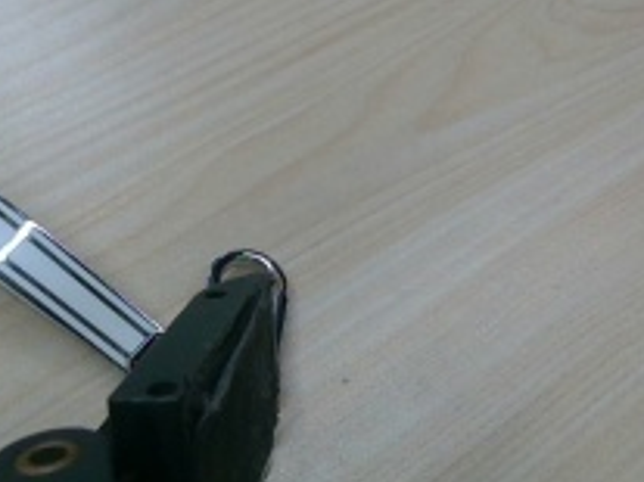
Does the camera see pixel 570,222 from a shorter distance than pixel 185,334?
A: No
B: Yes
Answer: A
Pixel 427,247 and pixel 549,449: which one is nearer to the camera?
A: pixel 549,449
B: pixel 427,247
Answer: A
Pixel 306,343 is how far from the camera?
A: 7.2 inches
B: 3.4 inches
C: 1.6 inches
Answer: A
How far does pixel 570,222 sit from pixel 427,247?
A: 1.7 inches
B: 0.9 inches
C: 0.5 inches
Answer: A
